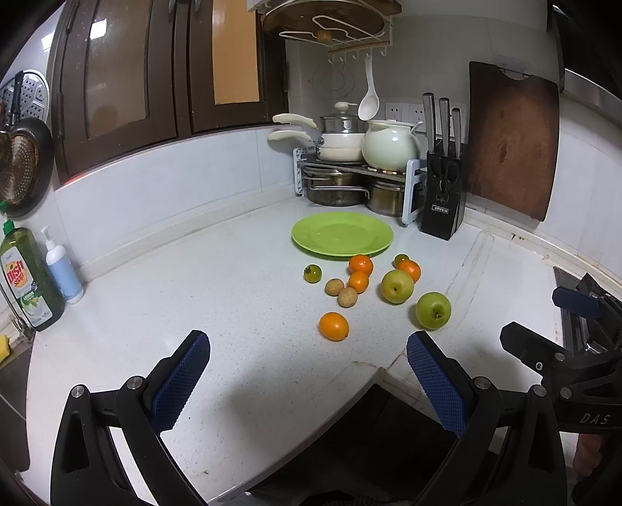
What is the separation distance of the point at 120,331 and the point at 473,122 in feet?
2.977

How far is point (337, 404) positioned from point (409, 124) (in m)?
0.587

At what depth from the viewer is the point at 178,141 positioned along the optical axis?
503 millimetres

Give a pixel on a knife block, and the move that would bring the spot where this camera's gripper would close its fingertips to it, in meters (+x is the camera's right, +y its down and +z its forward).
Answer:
[443, 199], offset (0.313, -0.185, 0.347)

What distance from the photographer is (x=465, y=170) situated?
441 millimetres

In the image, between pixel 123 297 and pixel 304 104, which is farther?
pixel 304 104

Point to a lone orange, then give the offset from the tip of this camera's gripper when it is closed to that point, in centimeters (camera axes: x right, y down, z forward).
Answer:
(333, 326), offset (3.0, 4.0, 15.0)

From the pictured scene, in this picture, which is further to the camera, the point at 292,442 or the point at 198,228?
the point at 198,228

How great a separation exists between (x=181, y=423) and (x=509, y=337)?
303 mm

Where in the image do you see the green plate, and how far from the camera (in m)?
(342, 234), 0.535 m

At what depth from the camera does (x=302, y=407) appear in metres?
0.215

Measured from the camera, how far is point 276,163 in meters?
0.720

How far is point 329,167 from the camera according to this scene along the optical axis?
0.647 m

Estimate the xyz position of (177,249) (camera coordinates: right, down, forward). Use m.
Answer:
(-0.323, -0.037, 0.524)

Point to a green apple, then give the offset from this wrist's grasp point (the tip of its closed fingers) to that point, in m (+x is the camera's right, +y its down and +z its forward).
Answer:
[434, 310], offset (0.159, 0.024, 0.140)

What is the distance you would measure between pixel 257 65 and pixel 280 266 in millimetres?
700

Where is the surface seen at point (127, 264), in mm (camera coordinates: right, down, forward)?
(-458, 0, 479)

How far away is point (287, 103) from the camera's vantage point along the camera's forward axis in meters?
0.716

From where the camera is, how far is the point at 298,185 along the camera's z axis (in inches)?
30.78

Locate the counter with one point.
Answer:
(175, 296)

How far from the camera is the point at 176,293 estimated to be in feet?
1.249

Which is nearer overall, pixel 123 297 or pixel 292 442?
pixel 292 442
